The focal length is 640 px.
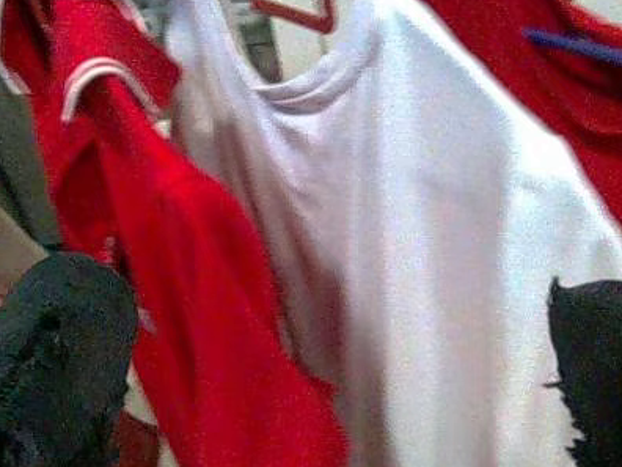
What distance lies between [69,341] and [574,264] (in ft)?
0.623

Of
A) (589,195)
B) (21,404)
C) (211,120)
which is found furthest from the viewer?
(211,120)

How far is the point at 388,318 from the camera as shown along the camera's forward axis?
1.131 feet

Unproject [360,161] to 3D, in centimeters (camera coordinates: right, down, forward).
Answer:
(2.3, -3.4, 30.0)

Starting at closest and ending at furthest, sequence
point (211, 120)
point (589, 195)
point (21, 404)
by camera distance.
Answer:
point (21, 404) → point (589, 195) → point (211, 120)

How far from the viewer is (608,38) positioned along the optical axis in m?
0.296

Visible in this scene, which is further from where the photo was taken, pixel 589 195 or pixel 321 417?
pixel 321 417

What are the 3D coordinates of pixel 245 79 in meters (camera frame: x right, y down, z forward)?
(-0.035, -0.084, 0.346)

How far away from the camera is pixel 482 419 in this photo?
311 millimetres

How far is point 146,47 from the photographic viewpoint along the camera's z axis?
1.053ft

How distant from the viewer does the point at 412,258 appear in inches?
11.97

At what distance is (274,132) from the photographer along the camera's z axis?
1.198 feet

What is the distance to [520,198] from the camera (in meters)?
0.224

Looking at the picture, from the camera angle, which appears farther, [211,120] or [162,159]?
[211,120]

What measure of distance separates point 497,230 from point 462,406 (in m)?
0.129

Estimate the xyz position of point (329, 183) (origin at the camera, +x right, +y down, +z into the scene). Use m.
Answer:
(0.010, -0.027, 0.342)

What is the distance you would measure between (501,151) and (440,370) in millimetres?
150

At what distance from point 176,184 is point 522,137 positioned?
12.9cm

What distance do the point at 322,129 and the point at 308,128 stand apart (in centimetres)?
1.2

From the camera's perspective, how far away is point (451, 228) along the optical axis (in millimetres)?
274

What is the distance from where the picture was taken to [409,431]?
0.390 metres

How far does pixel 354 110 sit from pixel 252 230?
0.240 ft

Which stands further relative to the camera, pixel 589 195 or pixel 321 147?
pixel 321 147
